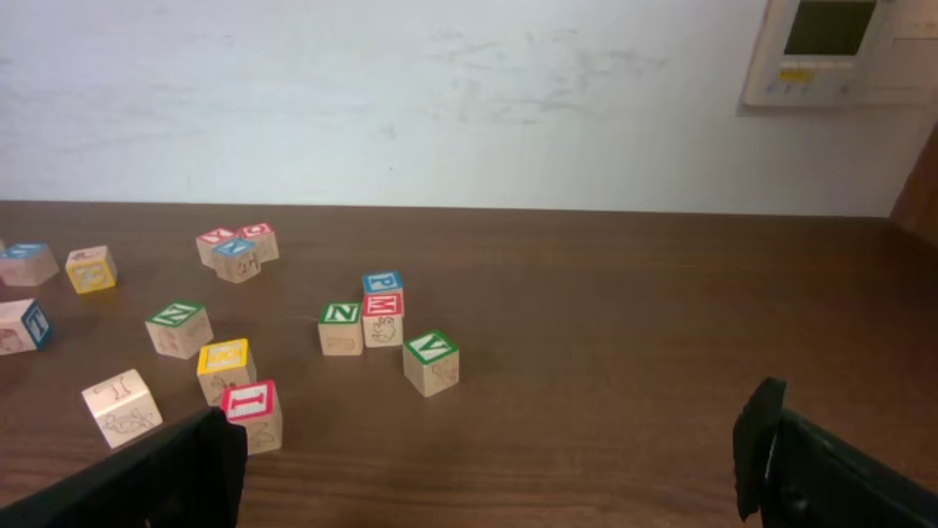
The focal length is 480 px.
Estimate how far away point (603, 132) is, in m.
0.588
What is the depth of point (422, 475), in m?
0.280
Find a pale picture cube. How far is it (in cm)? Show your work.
Position in the image: (178, 327)
Edge pixels: (155, 346), (205, 313)
Size in pixels = √((205 - 155)² + (346 - 313)²) = 60 px
Real size ≈ 4.3 cm
Depth = focal length · real size / size in pixels = 480 · 4.3 / 60 = 34.4 cm
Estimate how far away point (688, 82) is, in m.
0.559
